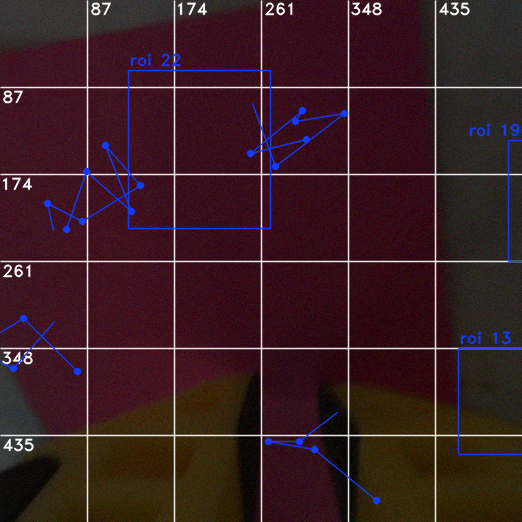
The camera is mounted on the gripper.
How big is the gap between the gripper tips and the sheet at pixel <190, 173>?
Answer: 44mm.
